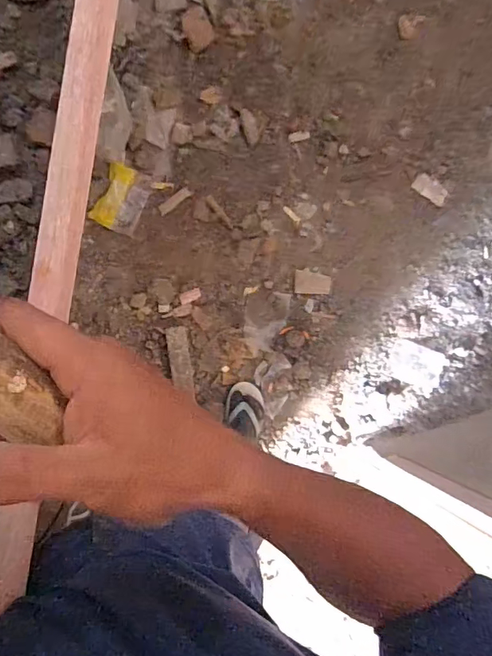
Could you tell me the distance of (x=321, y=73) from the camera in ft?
4.33

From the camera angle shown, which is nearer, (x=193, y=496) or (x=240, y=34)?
(x=193, y=496)

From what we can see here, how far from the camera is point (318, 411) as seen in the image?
1.26 meters

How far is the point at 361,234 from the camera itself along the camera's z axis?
51.32 inches

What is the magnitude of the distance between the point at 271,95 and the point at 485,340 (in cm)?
82.3

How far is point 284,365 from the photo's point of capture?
1.26 metres

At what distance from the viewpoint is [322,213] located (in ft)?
4.25

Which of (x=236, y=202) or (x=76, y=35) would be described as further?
(x=236, y=202)

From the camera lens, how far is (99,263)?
3.972 ft

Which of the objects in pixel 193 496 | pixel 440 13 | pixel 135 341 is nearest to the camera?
pixel 193 496

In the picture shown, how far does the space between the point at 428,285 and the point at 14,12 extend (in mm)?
1166

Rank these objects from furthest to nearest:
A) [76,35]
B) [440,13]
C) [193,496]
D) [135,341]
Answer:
[440,13]
[135,341]
[76,35]
[193,496]

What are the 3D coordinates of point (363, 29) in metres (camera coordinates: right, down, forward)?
(0.282, -0.716, 1.320)

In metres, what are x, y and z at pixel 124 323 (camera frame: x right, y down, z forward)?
(-0.301, -0.005, 1.190)

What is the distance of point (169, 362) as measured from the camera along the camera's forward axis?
47.43 inches

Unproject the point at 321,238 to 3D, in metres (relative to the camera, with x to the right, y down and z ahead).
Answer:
(0.189, -0.218, 1.293)

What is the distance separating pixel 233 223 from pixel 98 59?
83.1 centimetres

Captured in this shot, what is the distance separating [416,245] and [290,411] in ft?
1.75

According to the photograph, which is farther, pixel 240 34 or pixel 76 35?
pixel 240 34

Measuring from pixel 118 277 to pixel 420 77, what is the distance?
88.6 cm

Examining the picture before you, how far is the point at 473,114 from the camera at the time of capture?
1319mm

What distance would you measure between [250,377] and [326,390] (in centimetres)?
20.0

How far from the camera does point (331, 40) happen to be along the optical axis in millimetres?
1319
